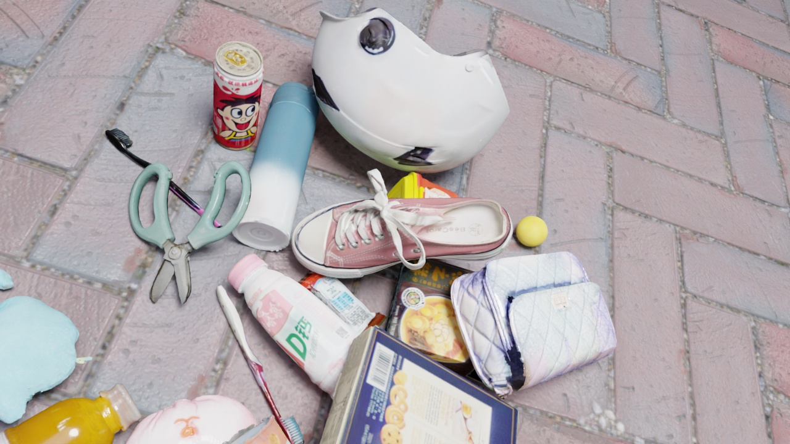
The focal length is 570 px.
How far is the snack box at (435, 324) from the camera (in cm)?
64.5
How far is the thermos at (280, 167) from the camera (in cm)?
67.7
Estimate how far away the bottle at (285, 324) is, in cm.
58.2
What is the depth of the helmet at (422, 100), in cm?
69.2
